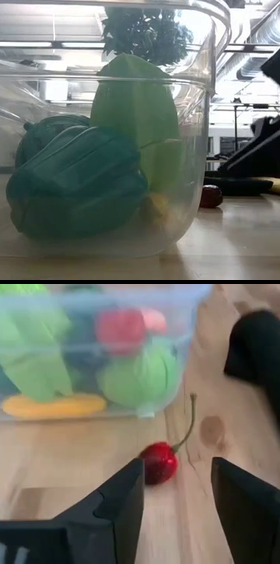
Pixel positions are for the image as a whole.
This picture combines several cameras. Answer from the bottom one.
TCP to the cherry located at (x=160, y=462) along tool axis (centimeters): 2
